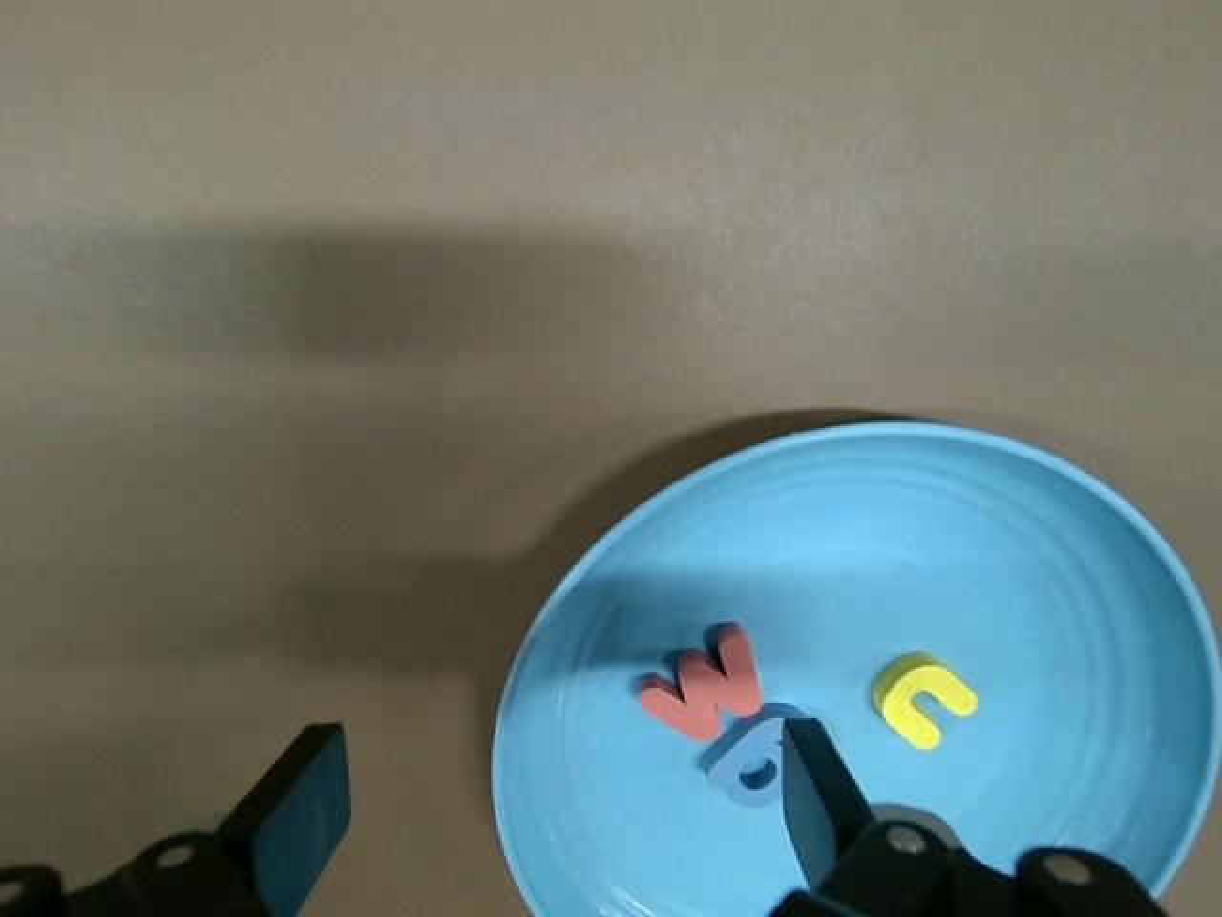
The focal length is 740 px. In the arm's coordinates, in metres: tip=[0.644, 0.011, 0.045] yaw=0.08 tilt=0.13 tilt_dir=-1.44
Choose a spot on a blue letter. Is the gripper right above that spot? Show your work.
Blue letter: pixel (757, 757)
Where the gripper would land: (572, 652)
Offset right in the image ≈ 0.051 m
Offset up in the image ≈ -0.037 m
Image right, in the arm's axes = (cos(yaw), sin(yaw)) = (cos(0.08), sin(0.08)) = (0.997, 0.080)
Image up, in the arm's axes = (-sin(yaw), cos(yaw)) = (-0.080, 0.997)
Move = offset right * image right + offset up * image up = 0.051 * (0.997, 0.080) + (-0.037) * (-0.080, 0.997) = (0.054, -0.033) m
Target = tip + move = (0.644, 0.011) + (0.054, -0.033) = (0.698, -0.022) m
Length of the move = sqrt(0.054^2 + (-0.033)^2) = 0.063 m
Lined up (within 0.02 m)? 0.063 >= 0.02, so no
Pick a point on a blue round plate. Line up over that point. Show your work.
Blue round plate: pixel (1070, 572)
Where the gripper would land: (572, 652)
Offset right in the image ≈ 0.135 m
Offset up in the image ≈ 0.019 m
Image right, in the arm's axes = (cos(yaw), sin(yaw)) = (cos(0.08), sin(0.08)) = (0.997, 0.080)
Image up, in the arm's axes = (-sin(yaw), cos(yaw)) = (-0.080, 0.997)
Move = offset right * image right + offset up * image up = 0.135 * (0.997, 0.080) + 0.019 * (-0.080, 0.997) = (0.133, 0.030) m
Target = tip + move = (0.644, 0.011) + (0.133, 0.030) = (0.777, 0.041) m
Length of the move = sqrt(0.133^2 + 0.030^2) = 0.136 m
Lined up before moving (within 0.02 m)? 0.136 >= 0.02, so no
